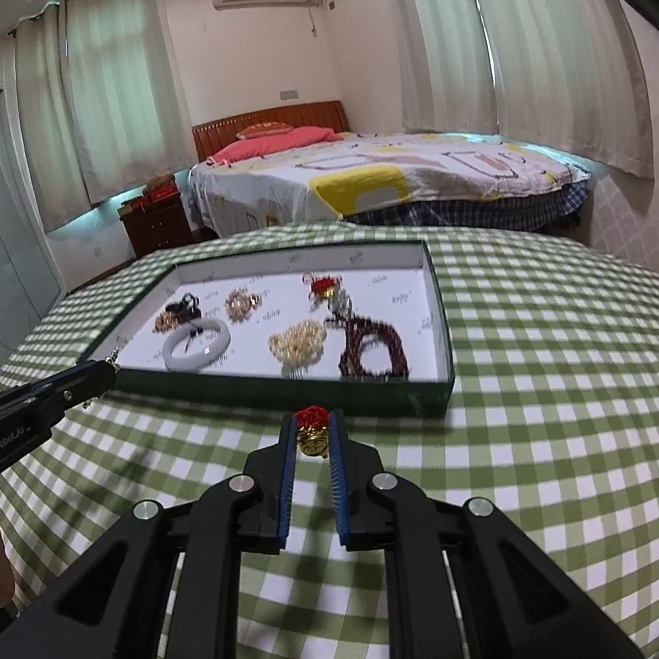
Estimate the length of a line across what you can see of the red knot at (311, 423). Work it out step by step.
True size: about 2.3 cm
Edges: (310, 456), (312, 405)
Size in pixels = sqrt((312 - 310)^2 + (456 - 405)^2) = 51 px
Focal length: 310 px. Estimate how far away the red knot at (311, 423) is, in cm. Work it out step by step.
Distance from the camera = focal length * true size / size in pixels = 310 * 2.3 / 51 = 14.0 cm
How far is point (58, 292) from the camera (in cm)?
193.7
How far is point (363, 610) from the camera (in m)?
0.104
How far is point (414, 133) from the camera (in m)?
1.699
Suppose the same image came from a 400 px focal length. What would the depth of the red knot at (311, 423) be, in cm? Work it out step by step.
Distance from the camera = focal length * true size / size in pixels = 400 * 2.3 / 51 = 18.0 cm
